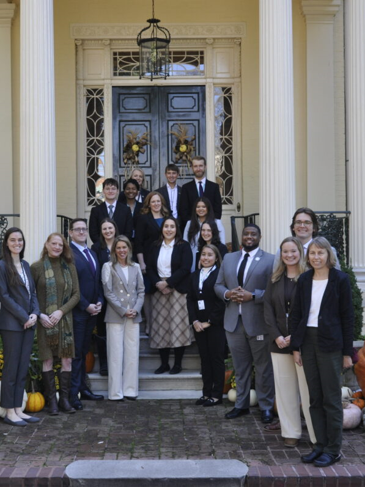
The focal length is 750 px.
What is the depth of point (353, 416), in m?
7.277
